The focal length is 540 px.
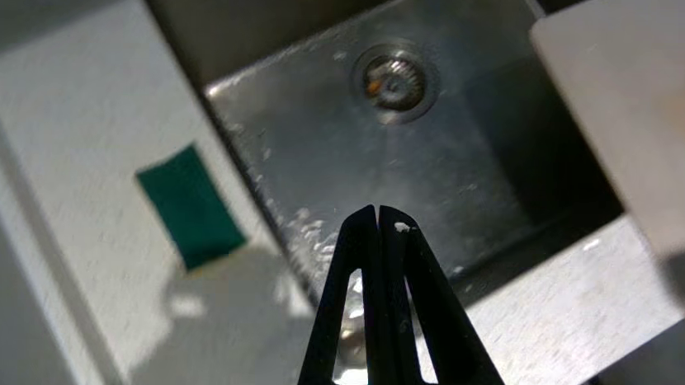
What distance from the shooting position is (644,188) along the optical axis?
49.8 centimetres

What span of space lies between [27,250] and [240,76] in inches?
15.51

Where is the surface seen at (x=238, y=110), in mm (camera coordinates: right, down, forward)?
(-146, -115, 772)

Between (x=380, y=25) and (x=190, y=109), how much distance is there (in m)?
0.41

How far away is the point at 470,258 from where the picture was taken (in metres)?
0.69

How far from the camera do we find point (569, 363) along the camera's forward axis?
0.44 meters

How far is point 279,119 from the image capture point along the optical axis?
0.77 meters

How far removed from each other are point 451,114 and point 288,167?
24.5 cm

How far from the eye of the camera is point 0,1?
0.53 metres

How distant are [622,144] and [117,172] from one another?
1.552 ft

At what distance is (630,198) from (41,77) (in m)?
0.56

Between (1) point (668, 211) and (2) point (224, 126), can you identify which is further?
(2) point (224, 126)

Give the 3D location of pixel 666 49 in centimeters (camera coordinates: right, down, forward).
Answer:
(32.6, -14.3, 55.4)

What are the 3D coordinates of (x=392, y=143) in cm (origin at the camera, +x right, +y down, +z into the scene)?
(7.1, -6.8, 77.4)

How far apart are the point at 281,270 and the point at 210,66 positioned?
1.233 feet

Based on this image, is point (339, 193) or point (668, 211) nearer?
point (668, 211)

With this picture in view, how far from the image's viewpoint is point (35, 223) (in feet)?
1.59

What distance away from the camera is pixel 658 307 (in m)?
0.46

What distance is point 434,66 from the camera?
2.643 ft

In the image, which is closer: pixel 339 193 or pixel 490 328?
pixel 490 328

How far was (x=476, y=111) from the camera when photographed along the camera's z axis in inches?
30.38
